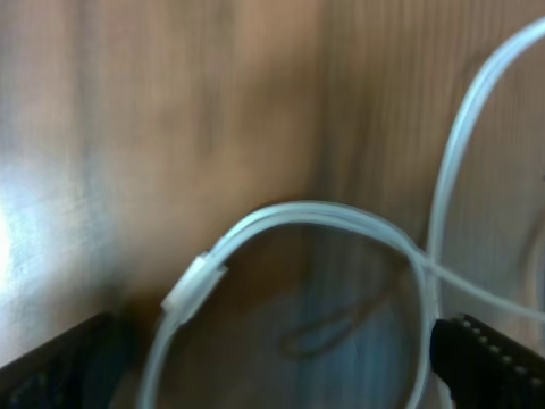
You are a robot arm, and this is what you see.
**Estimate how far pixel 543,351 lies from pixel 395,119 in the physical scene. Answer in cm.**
13.3 cm.

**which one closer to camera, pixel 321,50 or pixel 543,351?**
Pixel 321,50.

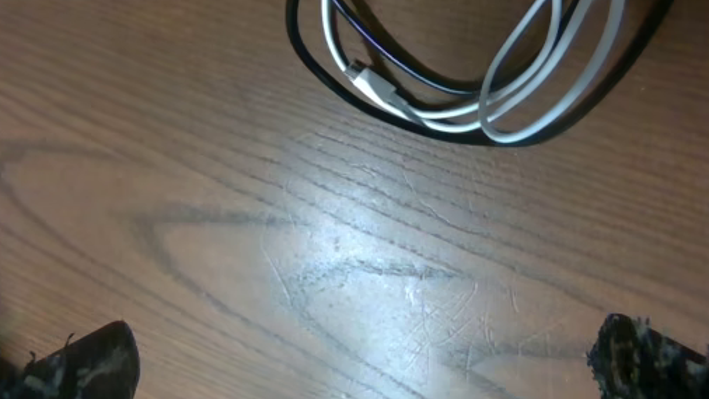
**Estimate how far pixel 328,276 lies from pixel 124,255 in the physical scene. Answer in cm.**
13.0 cm.

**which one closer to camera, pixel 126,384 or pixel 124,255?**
Pixel 126,384.

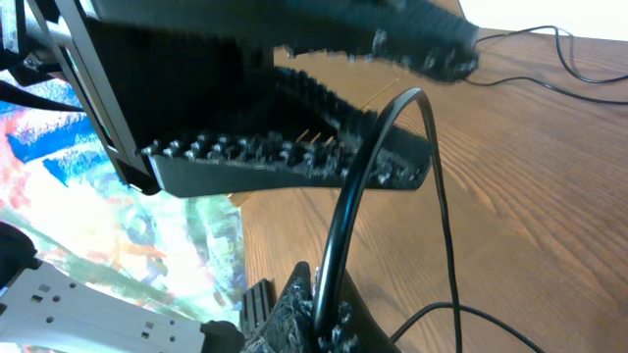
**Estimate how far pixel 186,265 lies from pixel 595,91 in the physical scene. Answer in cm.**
107.5 cm.

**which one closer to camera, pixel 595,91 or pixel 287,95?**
Pixel 287,95.

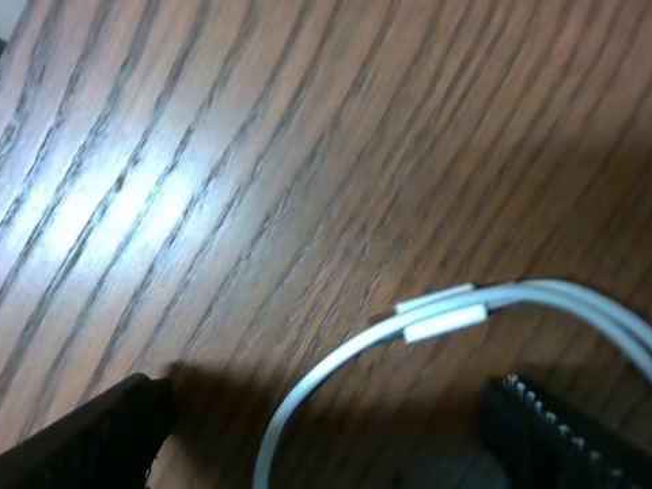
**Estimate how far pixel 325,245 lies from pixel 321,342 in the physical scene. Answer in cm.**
2.2 cm.

